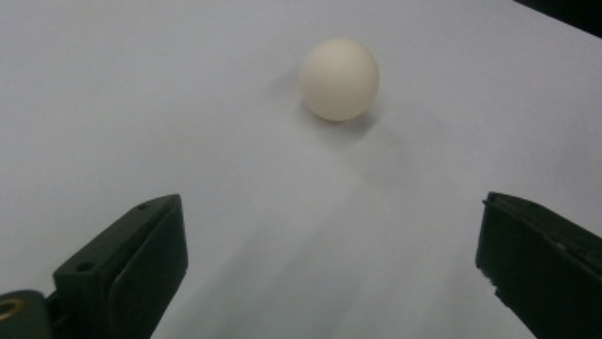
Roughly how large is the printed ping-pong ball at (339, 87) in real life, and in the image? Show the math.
True size ≈ 3.7 cm
Edges: (339, 38), (339, 120)
Apparent size = 120 - 38 = 82 px
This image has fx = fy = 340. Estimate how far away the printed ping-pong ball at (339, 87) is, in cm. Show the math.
Depth = focal length * true size / apparent size = 340 * 3.7 / 82 = 15.3 cm
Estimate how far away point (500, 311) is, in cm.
13.3
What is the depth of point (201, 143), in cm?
16.0
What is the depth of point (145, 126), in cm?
16.2
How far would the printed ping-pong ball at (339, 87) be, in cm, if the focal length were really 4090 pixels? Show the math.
Depth = focal length * true size / apparent size = 4090 * 3.7 / 82 = 184.5 cm
